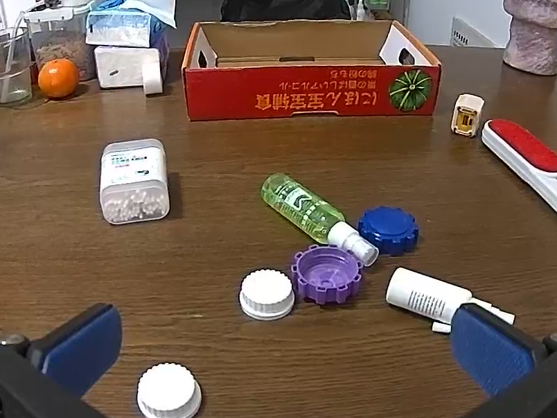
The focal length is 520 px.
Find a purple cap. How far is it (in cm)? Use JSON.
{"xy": [327, 274], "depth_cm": 40.2}
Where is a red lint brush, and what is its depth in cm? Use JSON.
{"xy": [544, 180], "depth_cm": 50.4}
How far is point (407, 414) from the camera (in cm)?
30.4
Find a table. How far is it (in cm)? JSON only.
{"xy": [28, 204], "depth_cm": 49.6}
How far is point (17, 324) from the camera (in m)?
0.360
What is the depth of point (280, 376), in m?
0.333
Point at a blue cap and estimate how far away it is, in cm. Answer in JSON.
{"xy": [388, 230], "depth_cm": 44.1}
